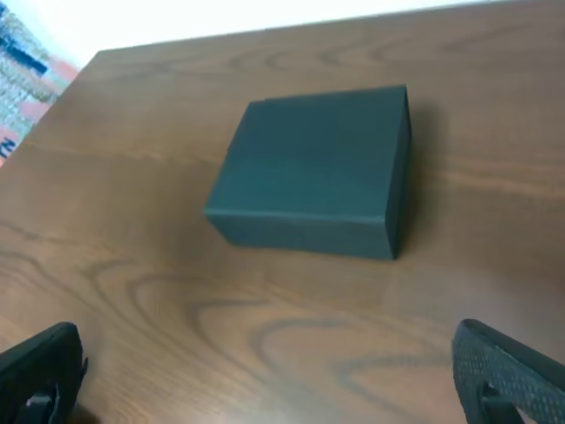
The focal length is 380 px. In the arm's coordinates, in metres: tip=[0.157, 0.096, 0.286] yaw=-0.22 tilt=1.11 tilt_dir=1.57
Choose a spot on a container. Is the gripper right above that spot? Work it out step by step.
Container: at (318, 171)
Spot straight below the gripper: below the picture
Error right in the picture ≈ -0.026 m
Error up in the picture ≈ 0.242 m
Picture right, in the arm's axes = (cos(yaw), sin(yaw)) = (cos(-0.22), sin(-0.22)) = (0.976, -0.218)
Picture up, in the arm's axes = (-sin(yaw), cos(yaw)) = (0.218, 0.976)
Move = error right × picture right + error up × picture up = -0.026 × (0.976, -0.218) + 0.242 × (0.218, 0.976) = (0.027, 0.242) m
New position = tip + move = (0.157, 0.096) + (0.027, 0.242) = (0.184, 0.338) m
Length of the move = √(0.027² + 0.242²) = 0.244 m
Lined up (within 0.02 m)? 0.244 ≥ 0.02, so no
